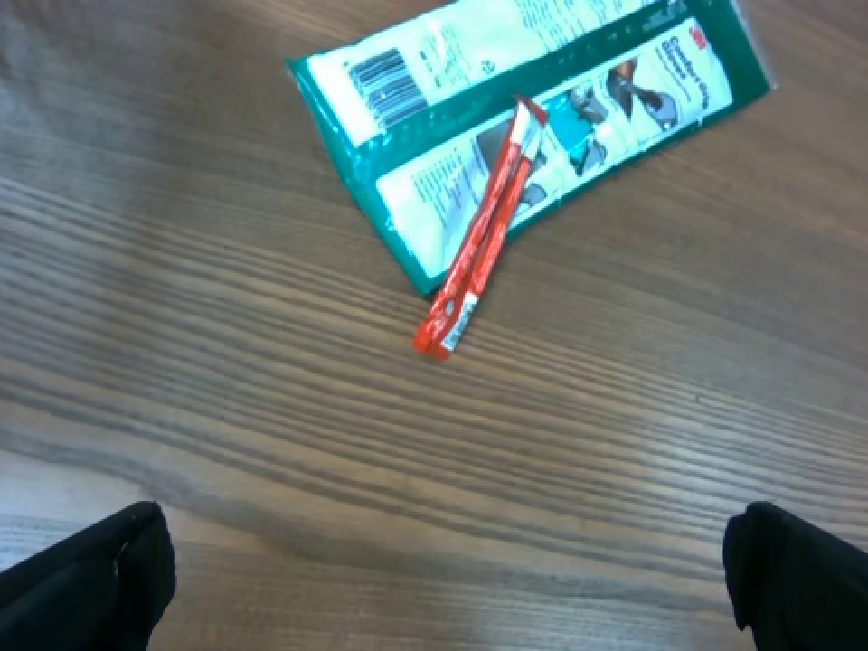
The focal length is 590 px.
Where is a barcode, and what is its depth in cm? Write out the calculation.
Location: (380, 75)
Edge pixels: (372, 59), (403, 117)
Size in pixels = √((403 - 372)² + (117 - 59)²) = 66 px
True size ≈ 3.5 cm
Depth = focal length · true size / size in pixels = 590 · 3.5 / 66 = 31.3 cm
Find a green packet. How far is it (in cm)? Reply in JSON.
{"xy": [639, 69], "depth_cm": 35.8}
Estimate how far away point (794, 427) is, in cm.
39.2
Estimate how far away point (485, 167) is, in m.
0.324
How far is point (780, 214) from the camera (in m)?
0.398
